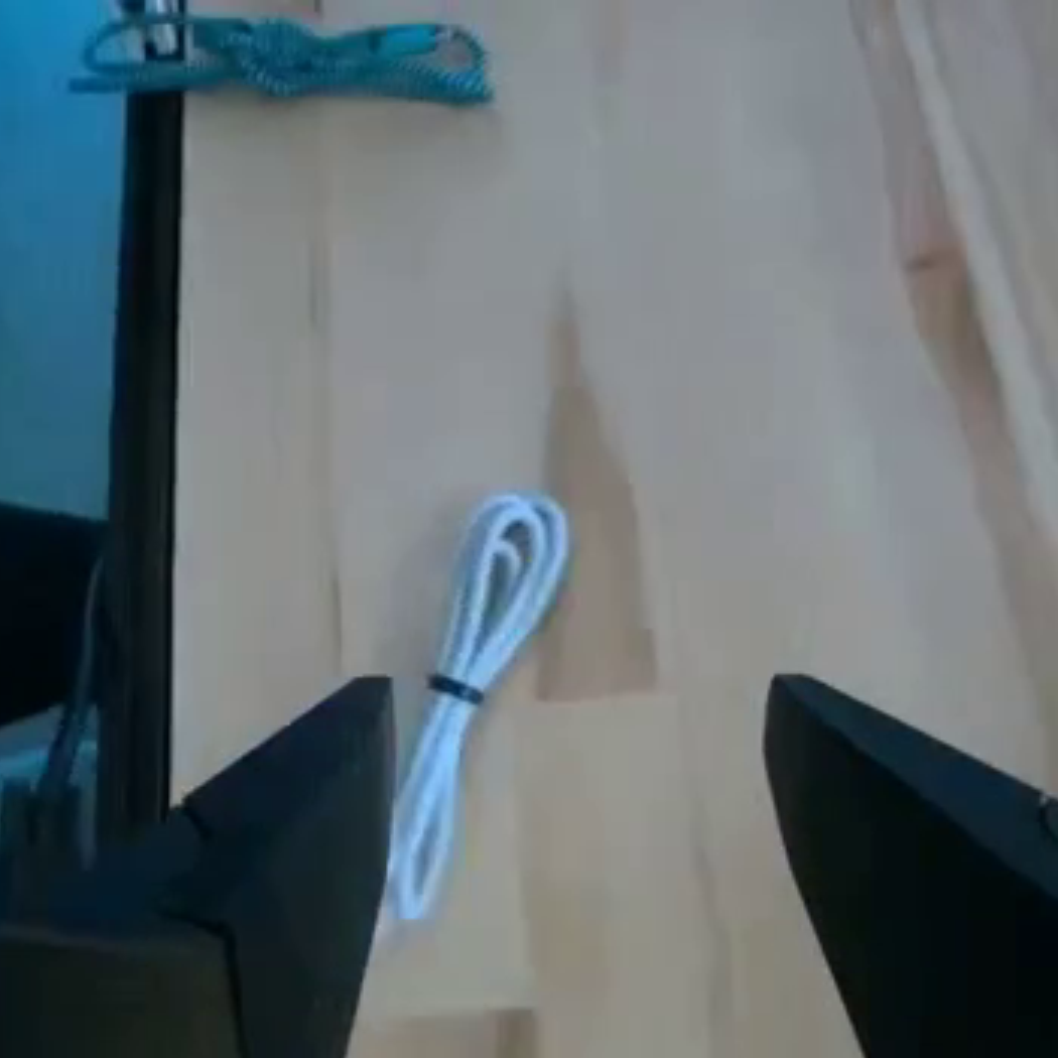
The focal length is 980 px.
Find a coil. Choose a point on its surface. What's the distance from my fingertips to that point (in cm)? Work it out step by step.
Where the fingertips would meet: pixel (598, 712), depth ≈ 10.9 cm
Coil: pixel (470, 672), depth ≈ 24.2 cm
Forward = object depth - fingertip depth = 24.2 - 10.9 = 13.3 cm
Right of the fingertips ≈ -1.9 cm
Down from the fingertips ≈ 1.3 cm
Straight-line distance = √(forward² + right² + down²) = √(13.3² + (-1.9)² + 1.3²) = 13.5 cm
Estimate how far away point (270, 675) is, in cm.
26.5
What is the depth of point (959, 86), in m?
0.266
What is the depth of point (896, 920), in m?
0.078
